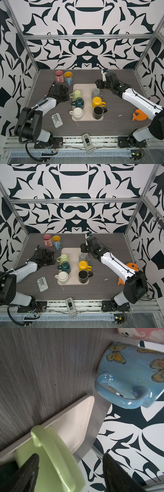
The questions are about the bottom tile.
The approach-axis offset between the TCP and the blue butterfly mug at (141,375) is nine centimetres.
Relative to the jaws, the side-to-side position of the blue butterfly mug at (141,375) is eleven centimetres right.
